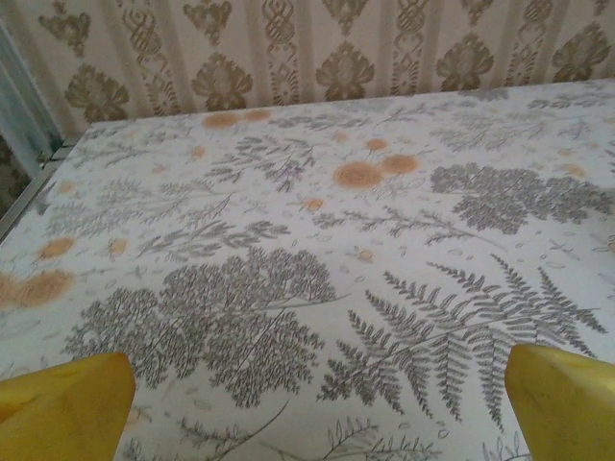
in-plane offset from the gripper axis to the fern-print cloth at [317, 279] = Right: 0.2 centimetres; down: 5.8 centimetres.
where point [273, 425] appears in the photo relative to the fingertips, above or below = Below.
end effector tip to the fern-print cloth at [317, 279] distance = 14.3 centimetres.
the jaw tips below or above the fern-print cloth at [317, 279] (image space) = Below.
